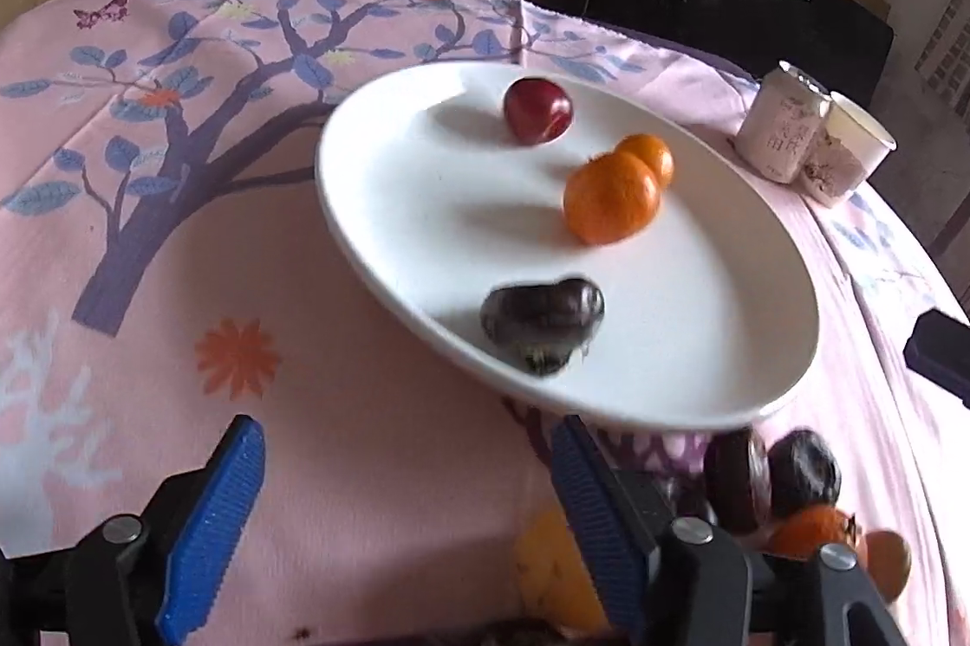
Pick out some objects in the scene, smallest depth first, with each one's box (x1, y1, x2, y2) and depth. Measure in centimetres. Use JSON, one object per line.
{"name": "yellow fruit", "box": [515, 506, 609, 633], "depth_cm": 11.9}
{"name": "dark brown fruit", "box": [704, 429, 771, 535], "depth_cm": 14.5}
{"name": "dark brown fruit", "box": [769, 429, 841, 519], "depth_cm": 15.8}
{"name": "dark brown fruit", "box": [480, 277, 604, 377], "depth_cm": 16.8}
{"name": "orange tangerine", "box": [563, 152, 661, 245], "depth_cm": 22.6}
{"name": "white plate", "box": [316, 63, 819, 430], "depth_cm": 22.7}
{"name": "orange tangerine", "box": [615, 133, 674, 191], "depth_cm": 26.3}
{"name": "white paper cup", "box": [797, 93, 896, 207], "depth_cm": 30.1}
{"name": "white can", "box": [735, 61, 830, 184], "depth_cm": 33.0}

